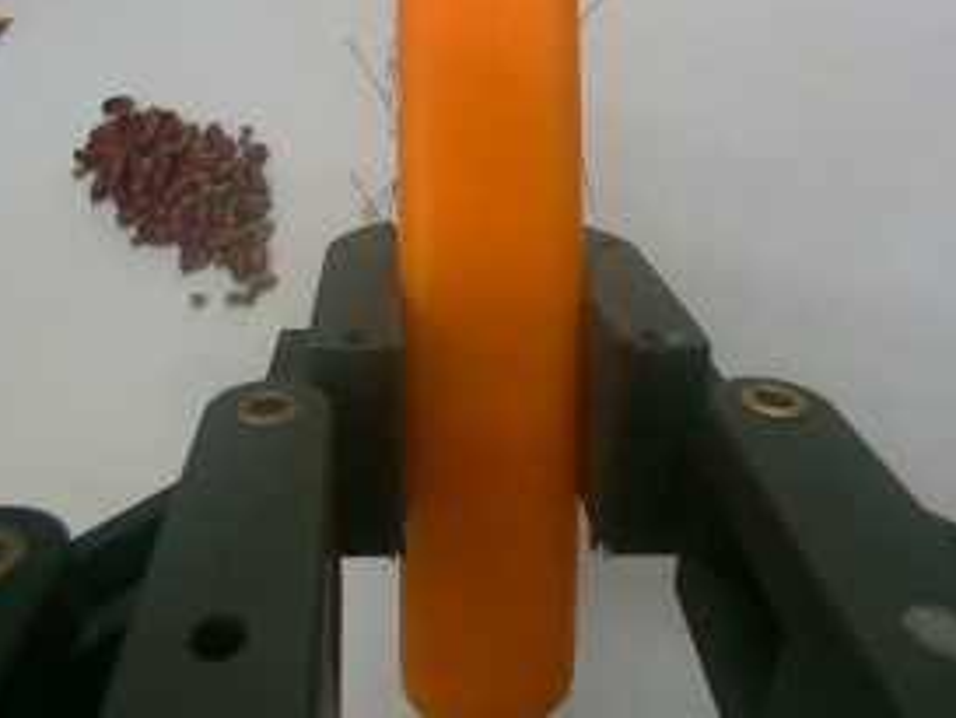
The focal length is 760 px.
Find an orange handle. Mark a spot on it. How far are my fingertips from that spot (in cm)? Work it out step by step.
Where the fingertips would meet: at (479, 342), depth ~ 11.2 cm
Orange handle: at (488, 33), depth ~ 7.5 cm
Forward = object depth - fingertip depth = 7.5 - 11.2 = -3.7 cm
Right of the fingertips ~ -0.2 cm
Down from the fingertips ~ -3.3 cm
Straight-line distance = sqrt(forward**2 + right**2 + down**2) = sqrt((-3.7)**2 + (-0.2)**2 + (-3.3)**2) = 5.0 cm
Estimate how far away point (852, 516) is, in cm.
5.7
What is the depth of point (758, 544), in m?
0.060
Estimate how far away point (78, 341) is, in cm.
24.9
